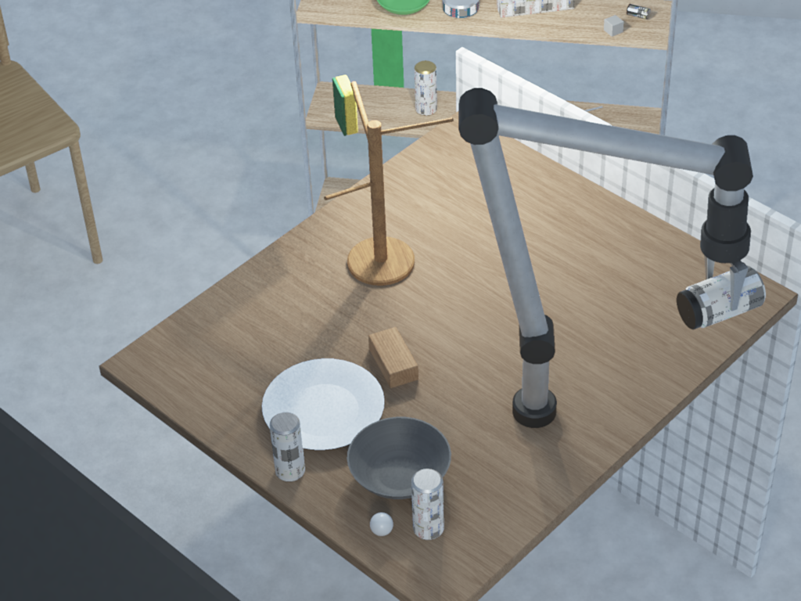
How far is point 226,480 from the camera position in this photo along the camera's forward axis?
4.29 meters

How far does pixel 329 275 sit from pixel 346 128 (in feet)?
0.97

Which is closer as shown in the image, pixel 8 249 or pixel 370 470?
pixel 370 470

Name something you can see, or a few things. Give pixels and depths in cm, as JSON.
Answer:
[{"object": "jar", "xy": [716, 300], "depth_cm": 293.7}, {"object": "can", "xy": [427, 504], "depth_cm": 292.3}]

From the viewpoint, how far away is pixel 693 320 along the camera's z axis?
2.95 meters

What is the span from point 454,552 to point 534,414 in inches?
12.56

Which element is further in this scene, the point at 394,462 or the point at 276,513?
the point at 276,513

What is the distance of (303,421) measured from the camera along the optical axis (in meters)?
3.19

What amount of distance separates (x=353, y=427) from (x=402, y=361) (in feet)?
0.54

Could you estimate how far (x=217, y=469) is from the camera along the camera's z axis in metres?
4.31

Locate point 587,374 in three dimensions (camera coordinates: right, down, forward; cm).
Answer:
(35.1, 13.8, 326.0)

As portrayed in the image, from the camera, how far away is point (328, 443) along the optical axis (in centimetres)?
313.9

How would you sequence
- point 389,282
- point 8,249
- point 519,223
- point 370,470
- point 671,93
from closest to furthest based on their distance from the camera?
point 519,223
point 370,470
point 389,282
point 8,249
point 671,93

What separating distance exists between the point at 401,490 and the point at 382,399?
204 millimetres

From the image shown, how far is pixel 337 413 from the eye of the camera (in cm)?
320.4

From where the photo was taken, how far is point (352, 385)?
3.25 metres

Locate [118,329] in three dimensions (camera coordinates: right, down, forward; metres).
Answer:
(-0.756, 0.079, 4.669)

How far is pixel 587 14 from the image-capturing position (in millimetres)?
4007
